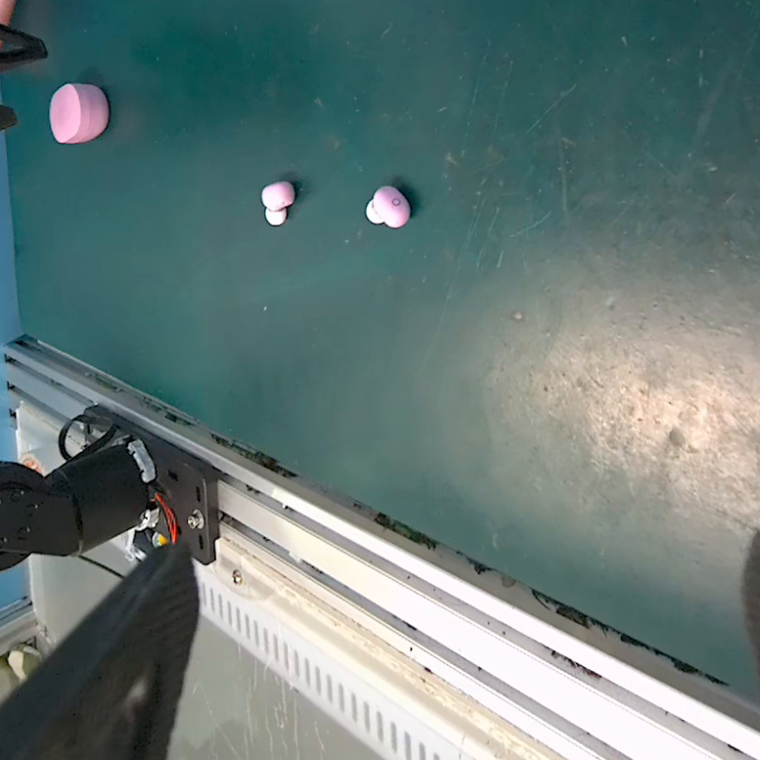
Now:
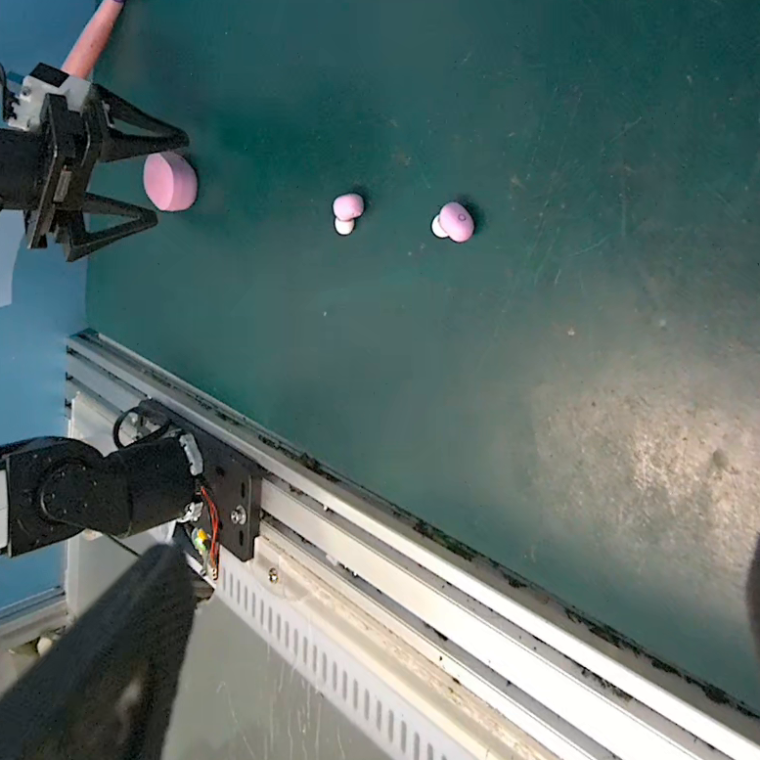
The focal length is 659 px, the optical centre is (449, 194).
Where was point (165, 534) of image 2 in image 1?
[126, 543]
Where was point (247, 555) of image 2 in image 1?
[209, 557]
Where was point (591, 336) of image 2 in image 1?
[539, 319]
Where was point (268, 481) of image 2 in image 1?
[223, 482]
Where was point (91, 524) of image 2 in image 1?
[35, 549]
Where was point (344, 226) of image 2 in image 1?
[276, 216]
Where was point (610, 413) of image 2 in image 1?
[563, 396]
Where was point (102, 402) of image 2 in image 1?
[47, 410]
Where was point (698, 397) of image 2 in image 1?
[651, 375]
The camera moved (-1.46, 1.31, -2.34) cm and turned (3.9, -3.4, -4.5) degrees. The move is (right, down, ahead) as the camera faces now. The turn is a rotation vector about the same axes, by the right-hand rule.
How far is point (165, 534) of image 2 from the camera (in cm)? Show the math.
Match in image 1: (126, 543)
Lens distortion: small, but non-square pixels can throw off triangulation
Depth by eye ≈ 56.7 cm
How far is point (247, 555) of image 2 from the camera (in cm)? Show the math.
Match in image 1: (209, 557)
Lens distortion: small, but non-square pixels can throw off triangulation
Depth by eye ≈ 49.7 cm
